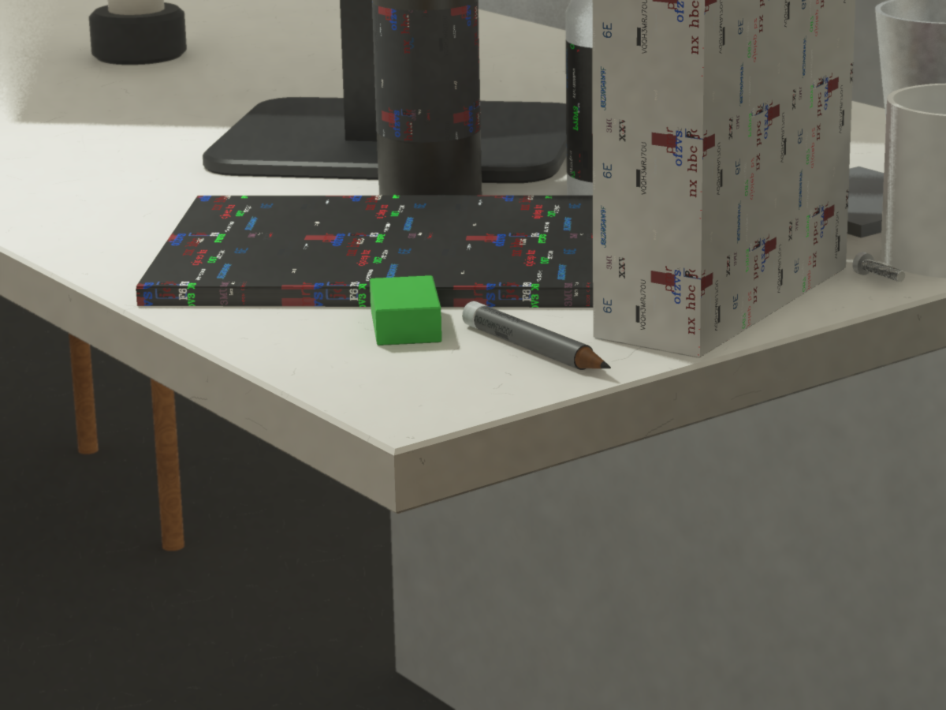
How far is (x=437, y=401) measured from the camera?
103.4cm

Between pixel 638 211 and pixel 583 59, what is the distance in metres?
0.244

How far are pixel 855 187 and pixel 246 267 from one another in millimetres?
364

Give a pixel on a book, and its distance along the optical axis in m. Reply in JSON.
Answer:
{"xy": [375, 244], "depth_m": 1.228}

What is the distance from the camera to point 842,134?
1174mm

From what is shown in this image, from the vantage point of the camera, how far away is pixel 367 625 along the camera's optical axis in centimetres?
279.1

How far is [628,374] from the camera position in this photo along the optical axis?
106.3 cm

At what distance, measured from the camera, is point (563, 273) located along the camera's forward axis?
1.175 metres

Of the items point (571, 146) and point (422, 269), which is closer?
point (422, 269)

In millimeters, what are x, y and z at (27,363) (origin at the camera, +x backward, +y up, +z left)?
(-3706, -13, 710)

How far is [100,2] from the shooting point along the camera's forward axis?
6.361ft

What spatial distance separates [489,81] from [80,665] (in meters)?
1.298

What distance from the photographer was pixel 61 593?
2.894 meters

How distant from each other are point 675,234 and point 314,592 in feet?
6.140

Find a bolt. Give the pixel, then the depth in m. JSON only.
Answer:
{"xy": [869, 265], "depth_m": 1.189}

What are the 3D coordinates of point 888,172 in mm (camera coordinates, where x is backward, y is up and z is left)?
(-1201, 94, -214)

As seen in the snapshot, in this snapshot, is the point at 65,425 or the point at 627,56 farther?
the point at 65,425

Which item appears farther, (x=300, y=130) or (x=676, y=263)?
(x=300, y=130)

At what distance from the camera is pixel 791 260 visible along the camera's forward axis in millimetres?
1148
